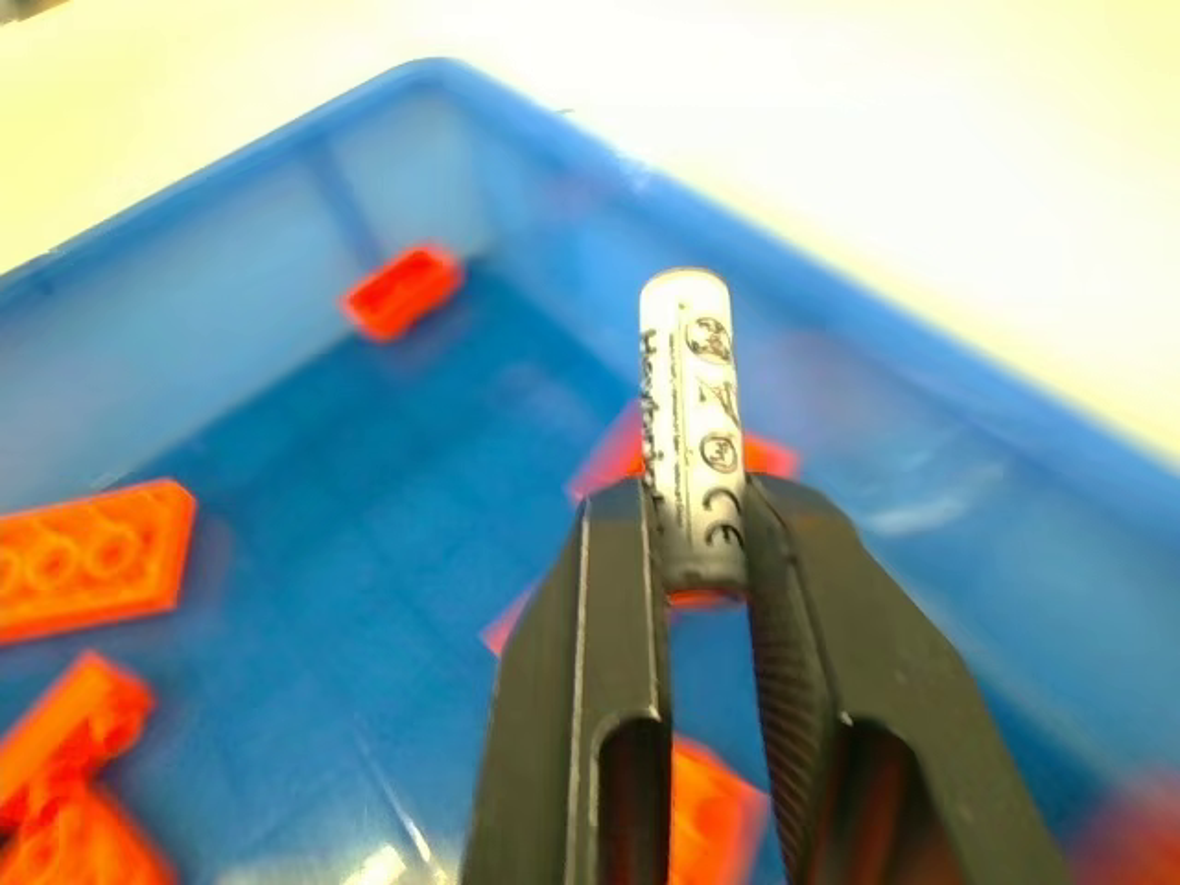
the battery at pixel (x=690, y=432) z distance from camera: 99 millimeters
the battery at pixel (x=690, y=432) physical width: 14 millimeters
